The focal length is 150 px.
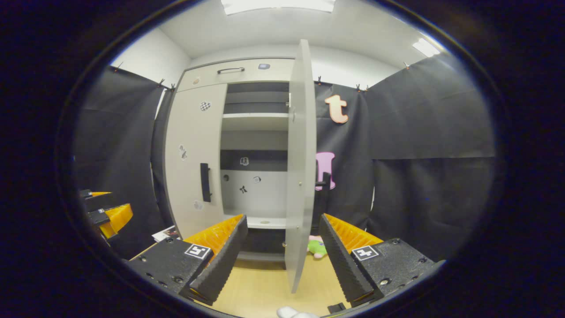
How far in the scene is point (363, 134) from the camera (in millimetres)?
1030

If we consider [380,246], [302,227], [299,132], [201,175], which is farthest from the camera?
[201,175]

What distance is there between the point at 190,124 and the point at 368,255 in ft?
1.883

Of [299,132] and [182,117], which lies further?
[182,117]

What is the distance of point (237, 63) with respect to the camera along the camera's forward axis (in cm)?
43.3

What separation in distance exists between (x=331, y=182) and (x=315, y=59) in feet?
4.419

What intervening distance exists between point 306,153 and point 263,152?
0.619 m

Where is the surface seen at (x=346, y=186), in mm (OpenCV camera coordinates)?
(495, 211, 1019)

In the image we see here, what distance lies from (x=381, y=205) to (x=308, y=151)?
111.2 centimetres

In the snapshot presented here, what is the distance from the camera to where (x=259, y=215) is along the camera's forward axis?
656mm

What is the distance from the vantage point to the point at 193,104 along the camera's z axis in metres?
0.418

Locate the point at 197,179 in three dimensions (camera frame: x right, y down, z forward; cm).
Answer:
(-29.6, 6.5, 42.5)

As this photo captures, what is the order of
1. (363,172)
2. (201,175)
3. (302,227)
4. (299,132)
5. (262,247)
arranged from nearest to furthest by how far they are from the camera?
(302,227) → (299,132) → (201,175) → (262,247) → (363,172)

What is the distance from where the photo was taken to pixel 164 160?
40.3cm

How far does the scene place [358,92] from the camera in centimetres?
104.2

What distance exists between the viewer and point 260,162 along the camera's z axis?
795 mm

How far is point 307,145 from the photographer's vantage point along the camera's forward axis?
0.188 m

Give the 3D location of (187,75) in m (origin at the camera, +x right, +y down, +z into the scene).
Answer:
(-0.436, -0.449, 0.414)

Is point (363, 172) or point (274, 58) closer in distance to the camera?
point (274, 58)

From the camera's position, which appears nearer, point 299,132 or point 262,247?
point 299,132

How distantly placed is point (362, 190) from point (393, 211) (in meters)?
0.341

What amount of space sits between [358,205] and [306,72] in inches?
46.37

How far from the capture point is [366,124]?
103.5cm
